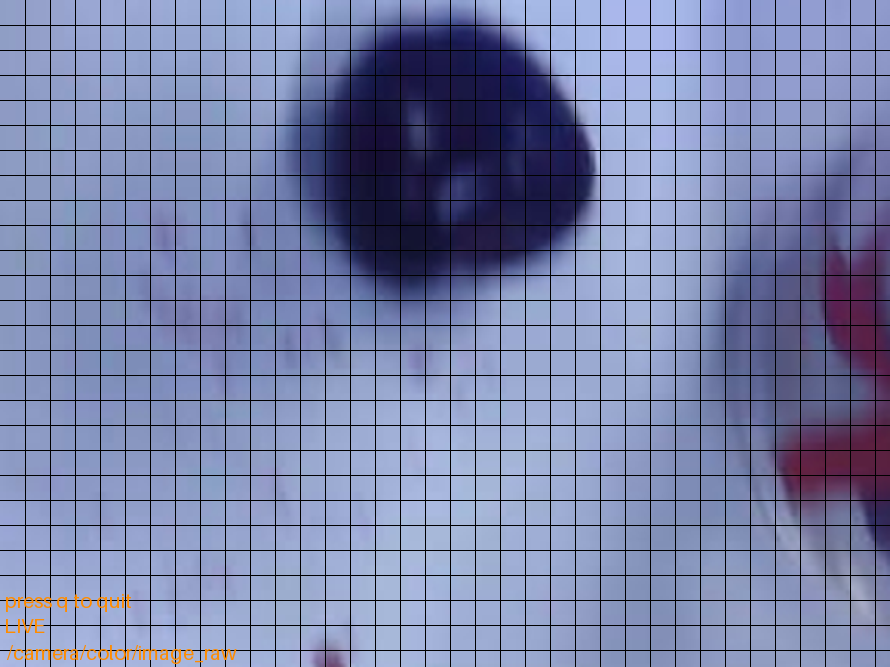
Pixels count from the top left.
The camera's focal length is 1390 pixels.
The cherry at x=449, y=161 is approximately 2.9 centimeters in width.
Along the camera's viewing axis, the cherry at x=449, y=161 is 14.5 centimeters out.
